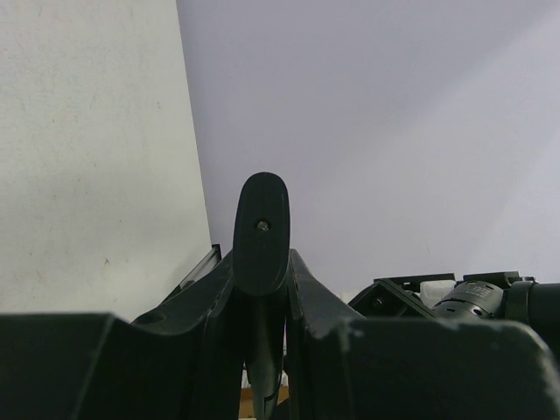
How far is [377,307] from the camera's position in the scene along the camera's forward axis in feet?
0.704

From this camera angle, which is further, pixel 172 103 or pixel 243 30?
pixel 243 30

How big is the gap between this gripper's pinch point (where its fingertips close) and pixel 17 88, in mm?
301

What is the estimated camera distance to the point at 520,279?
297 millimetres

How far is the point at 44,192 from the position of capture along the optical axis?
1.053 feet

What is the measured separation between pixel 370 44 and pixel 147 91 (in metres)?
0.499

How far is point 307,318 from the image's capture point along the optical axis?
0.245 ft

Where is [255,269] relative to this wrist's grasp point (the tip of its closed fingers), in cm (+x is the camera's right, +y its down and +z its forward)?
(-0.1, -0.4, -6.6)

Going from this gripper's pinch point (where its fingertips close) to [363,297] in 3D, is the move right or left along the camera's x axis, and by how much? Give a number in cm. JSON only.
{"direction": "right", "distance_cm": 5.8}

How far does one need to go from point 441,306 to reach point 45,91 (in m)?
0.405

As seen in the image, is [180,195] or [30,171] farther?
[180,195]

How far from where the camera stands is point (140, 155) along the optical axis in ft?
1.703

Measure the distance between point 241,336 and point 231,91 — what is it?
0.776 m

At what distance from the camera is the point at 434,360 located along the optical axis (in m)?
0.032

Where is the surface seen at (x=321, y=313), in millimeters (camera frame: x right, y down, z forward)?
(10, 23, 78)

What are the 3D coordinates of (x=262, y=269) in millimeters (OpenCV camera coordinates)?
(-4, 13, 83)

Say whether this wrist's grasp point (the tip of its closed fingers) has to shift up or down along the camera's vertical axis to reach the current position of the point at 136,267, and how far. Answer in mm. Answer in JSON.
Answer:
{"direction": "down", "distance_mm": 57}

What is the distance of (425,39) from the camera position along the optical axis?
75.5 cm

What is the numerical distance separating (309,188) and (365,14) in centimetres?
40.4

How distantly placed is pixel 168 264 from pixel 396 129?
58.0 cm

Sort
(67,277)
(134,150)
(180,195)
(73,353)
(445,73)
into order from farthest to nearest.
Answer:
(445,73) > (180,195) > (134,150) > (67,277) > (73,353)

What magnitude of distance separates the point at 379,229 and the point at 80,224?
0.661 metres

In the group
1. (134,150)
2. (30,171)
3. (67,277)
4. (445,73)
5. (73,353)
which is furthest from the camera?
(445,73)

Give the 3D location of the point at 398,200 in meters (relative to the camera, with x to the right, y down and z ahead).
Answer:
(0.289, -0.032, 0.826)

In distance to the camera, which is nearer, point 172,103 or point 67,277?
point 67,277

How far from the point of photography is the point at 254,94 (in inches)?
31.36

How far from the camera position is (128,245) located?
45.9 centimetres
